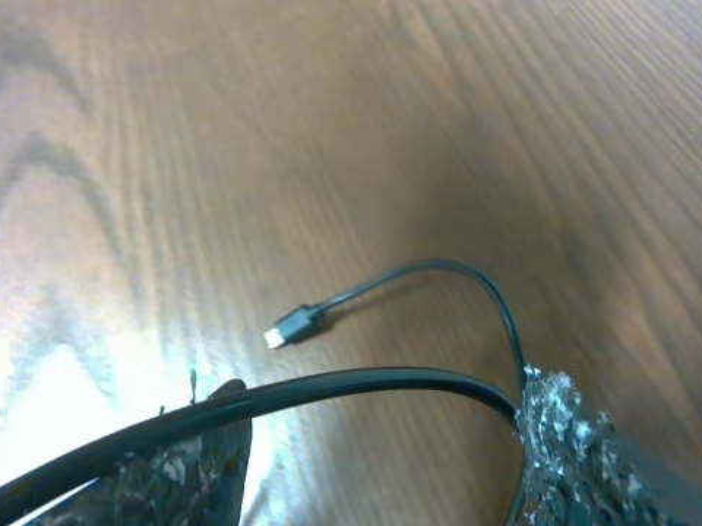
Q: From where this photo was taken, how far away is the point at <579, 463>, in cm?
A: About 6.5 cm.
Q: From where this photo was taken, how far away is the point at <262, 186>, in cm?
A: About 24.0 cm.
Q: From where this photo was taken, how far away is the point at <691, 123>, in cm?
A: About 22.5 cm.
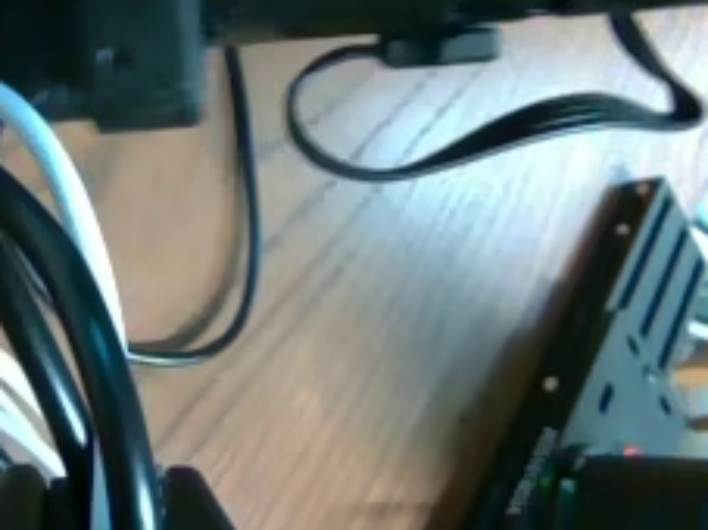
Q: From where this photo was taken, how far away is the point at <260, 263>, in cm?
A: About 35.4 cm.
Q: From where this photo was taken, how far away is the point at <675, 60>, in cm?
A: About 64.6 cm.
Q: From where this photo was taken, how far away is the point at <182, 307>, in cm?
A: About 32.4 cm.
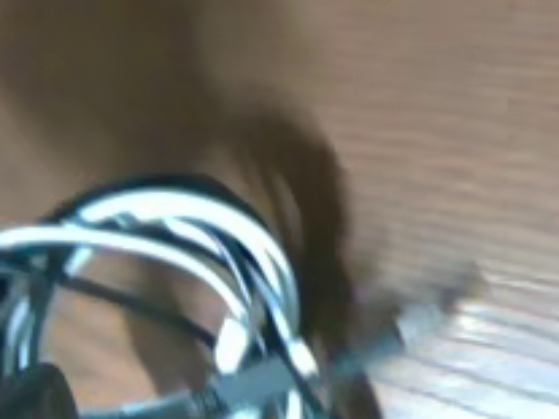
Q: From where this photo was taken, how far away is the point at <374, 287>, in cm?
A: About 24.8 cm.
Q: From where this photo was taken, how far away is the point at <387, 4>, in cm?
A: About 25.0 cm.
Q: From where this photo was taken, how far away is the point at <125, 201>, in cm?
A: About 23.2 cm.
